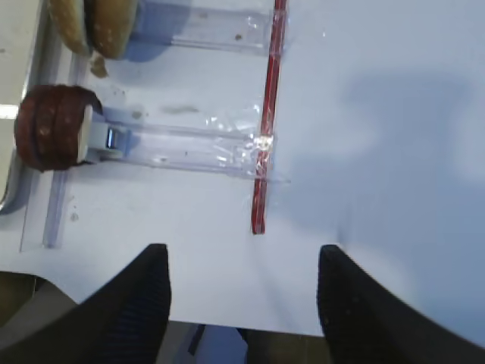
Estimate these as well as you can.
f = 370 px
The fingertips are 0.184 m off the work surface.
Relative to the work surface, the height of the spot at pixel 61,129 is 0.057 m.
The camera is 0.306 m above the work surface.
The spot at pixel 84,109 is 0.054 m above the work surface.
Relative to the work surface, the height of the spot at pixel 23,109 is 0.064 m.
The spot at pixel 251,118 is 0.000 m above the work surface.
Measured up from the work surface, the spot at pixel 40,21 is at 0.020 m.
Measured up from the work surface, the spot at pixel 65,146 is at 0.052 m.
